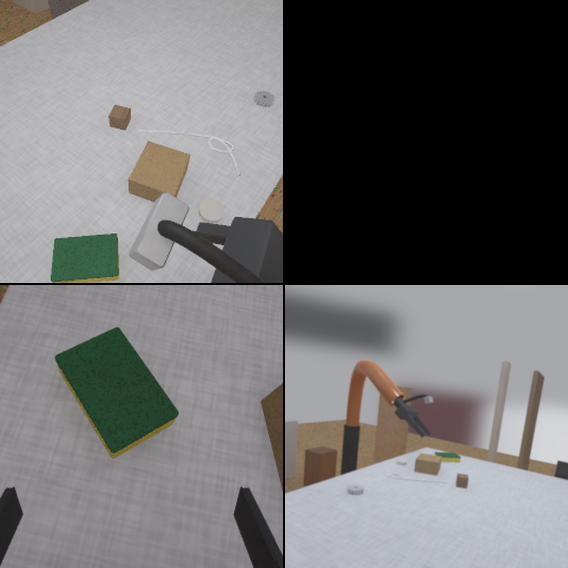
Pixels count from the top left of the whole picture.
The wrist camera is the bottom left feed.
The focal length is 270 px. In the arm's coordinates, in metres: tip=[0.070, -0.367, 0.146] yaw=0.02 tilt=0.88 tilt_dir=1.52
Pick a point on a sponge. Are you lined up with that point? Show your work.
Sponge: pixel (116, 391)
Where the gripper would land, going straight down: (120, 509)
Gap right in the image ~ -0.006 m
Gap up in the image ~ 0.089 m
Image right, in the arm's axes = (cos(yaw), sin(yaw)) = (cos(0.02), sin(0.02)) = (1.000, 0.020)
Image up, in the arm's axes = (-sin(yaw), cos(yaw)) = (-0.020, 1.000)
Move = gap right * image right + gap up * image up = -0.006 * (1.000, 0.020) + 0.089 * (-0.020, 1.000) = (-0.008, 0.089) m
Target = tip + move = (0.070, -0.367) + (-0.008, 0.089) = (0.062, -0.278) m
Length of the move = sqrt((-0.008)**2 + 0.089**2) = 0.089 m
Lined up (within 0.02 m)? 0.089 >= 0.02, so no
